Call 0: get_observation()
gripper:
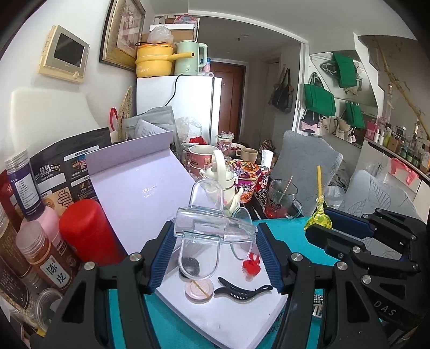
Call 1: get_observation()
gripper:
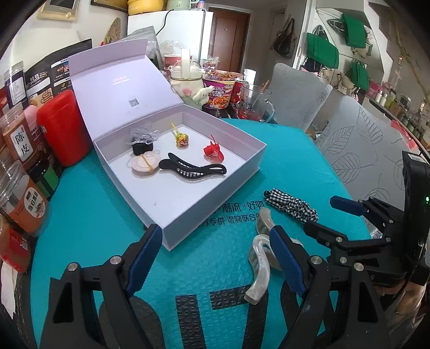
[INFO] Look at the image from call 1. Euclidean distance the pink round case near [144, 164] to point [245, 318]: 27 centimetres
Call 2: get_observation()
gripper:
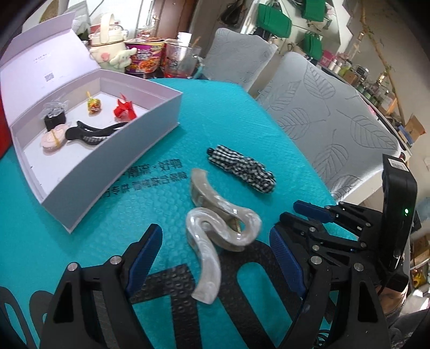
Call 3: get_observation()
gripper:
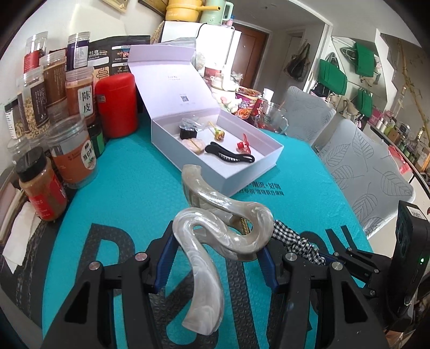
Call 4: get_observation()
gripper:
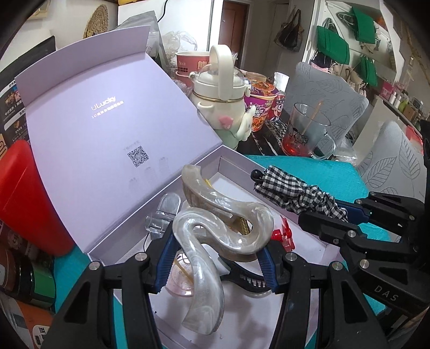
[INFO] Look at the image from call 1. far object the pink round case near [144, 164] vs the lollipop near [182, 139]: the lollipop
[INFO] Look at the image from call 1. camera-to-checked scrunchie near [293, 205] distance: 24 centimetres
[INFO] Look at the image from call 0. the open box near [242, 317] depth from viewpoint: 22 centimetres
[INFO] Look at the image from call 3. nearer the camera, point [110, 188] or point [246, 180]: point [110, 188]
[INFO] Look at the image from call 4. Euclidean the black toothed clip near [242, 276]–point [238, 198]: 12 centimetres
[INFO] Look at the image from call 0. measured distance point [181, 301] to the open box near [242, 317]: 11 centimetres
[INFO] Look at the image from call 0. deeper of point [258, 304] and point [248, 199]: point [248, 199]
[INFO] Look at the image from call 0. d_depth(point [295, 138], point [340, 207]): 39 centimetres
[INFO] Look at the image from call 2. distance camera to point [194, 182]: 16 centimetres
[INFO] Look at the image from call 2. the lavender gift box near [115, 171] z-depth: 16 centimetres
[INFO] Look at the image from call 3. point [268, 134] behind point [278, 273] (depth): 44 centimetres
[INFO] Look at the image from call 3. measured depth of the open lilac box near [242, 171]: 26 centimetres
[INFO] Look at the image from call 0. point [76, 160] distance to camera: 24 centimetres
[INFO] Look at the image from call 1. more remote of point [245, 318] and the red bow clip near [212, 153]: the red bow clip near [212, 153]
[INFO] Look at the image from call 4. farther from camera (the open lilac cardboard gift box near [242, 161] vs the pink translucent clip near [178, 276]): the open lilac cardboard gift box
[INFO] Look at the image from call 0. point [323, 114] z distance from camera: 147 centimetres
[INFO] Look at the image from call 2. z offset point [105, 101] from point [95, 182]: 11 centimetres
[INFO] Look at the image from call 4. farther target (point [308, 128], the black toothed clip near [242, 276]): point [308, 128]
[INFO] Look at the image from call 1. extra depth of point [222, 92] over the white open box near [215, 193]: 25 centimetres
